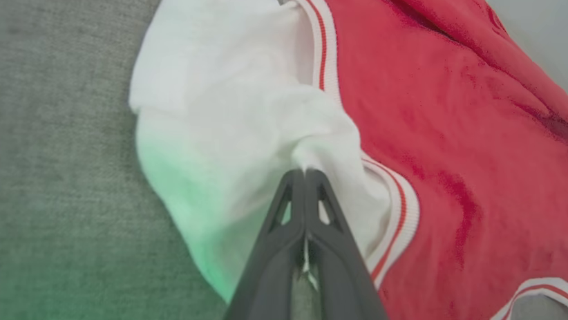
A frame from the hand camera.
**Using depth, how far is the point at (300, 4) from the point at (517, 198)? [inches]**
About 7.1 inches, straight-line.

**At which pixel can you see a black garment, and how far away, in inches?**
I can't see the black garment here.

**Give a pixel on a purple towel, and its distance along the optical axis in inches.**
I can't find the purple towel in this picture.

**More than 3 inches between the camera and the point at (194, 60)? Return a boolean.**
true

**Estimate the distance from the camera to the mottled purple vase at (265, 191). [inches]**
No mottled purple vase in view, so I can't say.

